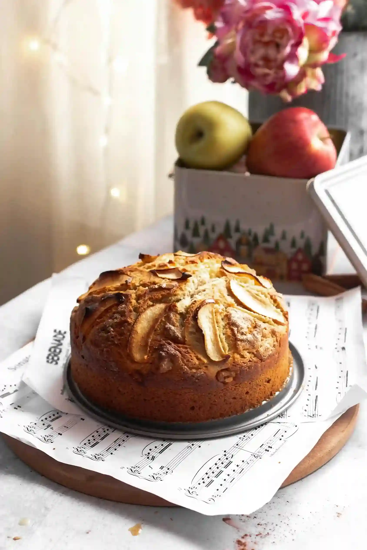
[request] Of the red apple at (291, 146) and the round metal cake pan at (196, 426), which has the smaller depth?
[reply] the round metal cake pan
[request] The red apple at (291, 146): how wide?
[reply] approx. 81 mm
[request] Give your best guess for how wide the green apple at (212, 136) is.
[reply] approx. 75 mm
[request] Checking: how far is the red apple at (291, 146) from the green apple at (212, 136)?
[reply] approx. 78 mm
